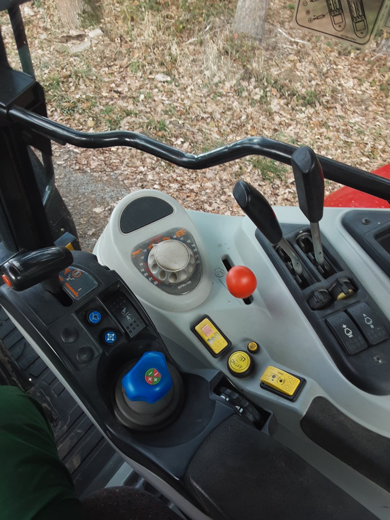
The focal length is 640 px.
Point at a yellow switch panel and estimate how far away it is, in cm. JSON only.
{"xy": [212, 336], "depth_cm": 78.4}
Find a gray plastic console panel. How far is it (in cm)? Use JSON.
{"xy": [143, 234], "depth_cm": 84.3}
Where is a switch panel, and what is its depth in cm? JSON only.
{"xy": [347, 333], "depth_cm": 73.1}
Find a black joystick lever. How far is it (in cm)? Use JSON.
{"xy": [310, 193], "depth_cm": 67.3}
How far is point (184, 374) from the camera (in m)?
0.742
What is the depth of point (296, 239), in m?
0.822
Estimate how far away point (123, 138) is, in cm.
80.1
